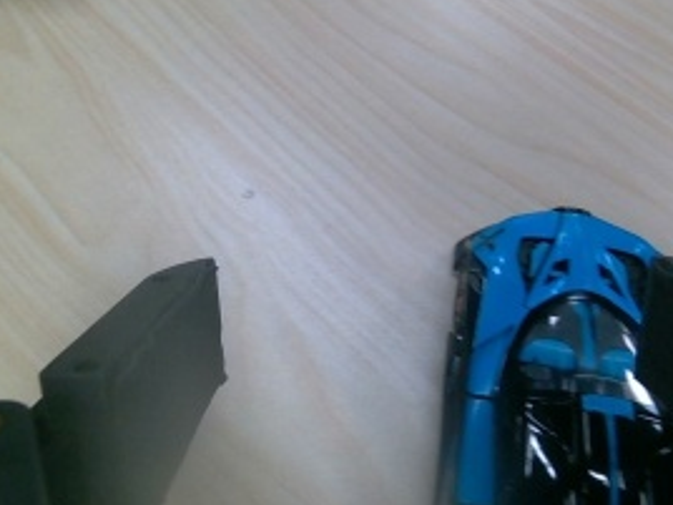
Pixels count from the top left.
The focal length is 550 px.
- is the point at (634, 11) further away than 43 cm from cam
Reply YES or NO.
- NO
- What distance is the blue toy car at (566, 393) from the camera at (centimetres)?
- 12.6 cm
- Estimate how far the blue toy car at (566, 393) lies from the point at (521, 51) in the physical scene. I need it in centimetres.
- 14.0 cm
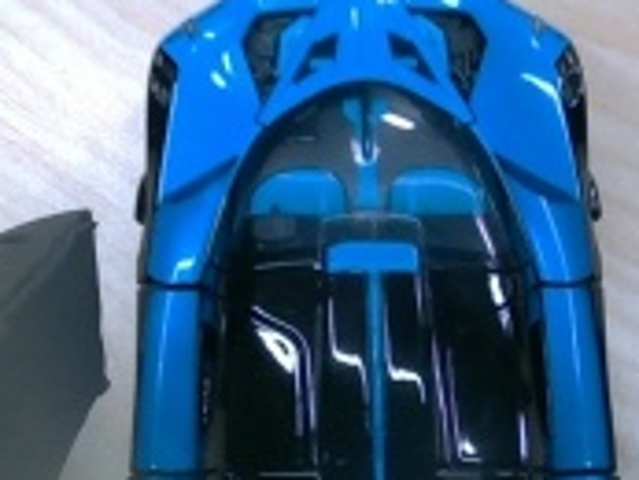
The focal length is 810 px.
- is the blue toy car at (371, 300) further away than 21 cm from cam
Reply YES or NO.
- NO
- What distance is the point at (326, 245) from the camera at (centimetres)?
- 8.8 cm
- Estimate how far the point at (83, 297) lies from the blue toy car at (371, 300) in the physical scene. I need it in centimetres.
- 3.3 cm
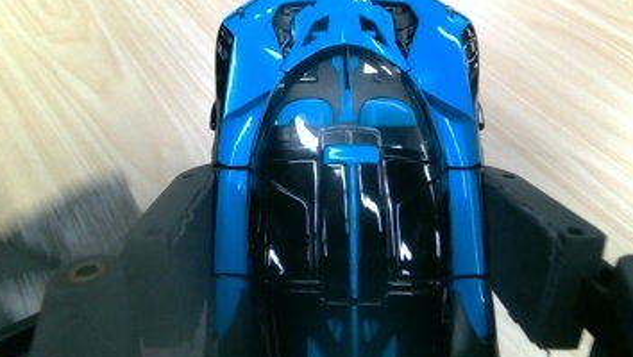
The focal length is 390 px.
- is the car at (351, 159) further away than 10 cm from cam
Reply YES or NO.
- NO
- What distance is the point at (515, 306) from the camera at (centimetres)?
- 7.4 cm
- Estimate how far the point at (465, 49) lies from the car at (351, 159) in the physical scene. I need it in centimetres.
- 4.0 cm
